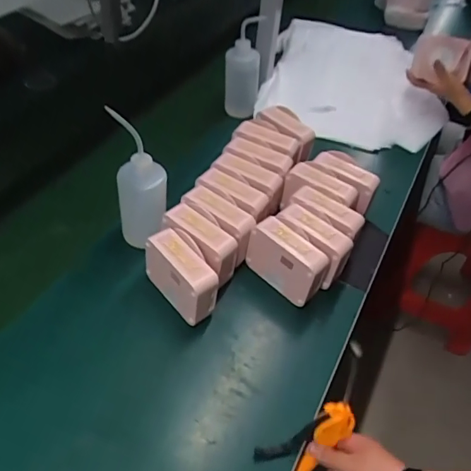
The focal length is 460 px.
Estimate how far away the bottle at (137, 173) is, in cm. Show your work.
Edges: (117, 112), (137, 247)
Real span ≈ 21.4 cm
Span in pixels = √((137 − 117)² + (247 − 112)²) = 136 px
Distance = focal length × real span ÷ span in pixels = 460 × 21.4 ÷ 136 = 72.4 cm
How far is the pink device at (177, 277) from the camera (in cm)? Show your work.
Edges: (149, 237), (212, 311)
Real span ≈ 14.9 cm
Span in pixels = √((212 − 149)² + (311 − 237)²) = 97 px
Distance = focal length × real span ÷ span in pixels = 460 × 14.9 ÷ 97 = 70.7 cm
